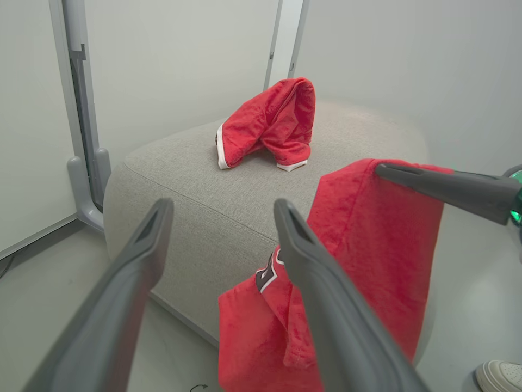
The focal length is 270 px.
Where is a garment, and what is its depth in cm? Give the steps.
Pixel: (269, 124)
Edges: (224, 122), (312, 125)
Size in the image = sqrt((312 - 224)**2 + (125 - 122)**2) = 88 px
True size ~ 15.1 cm
Depth = focal length * true size / size in the image = 270 * 15.1 / 88 = 46.3 cm
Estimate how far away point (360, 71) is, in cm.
124.4
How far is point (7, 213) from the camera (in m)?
0.576
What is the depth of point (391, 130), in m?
0.795
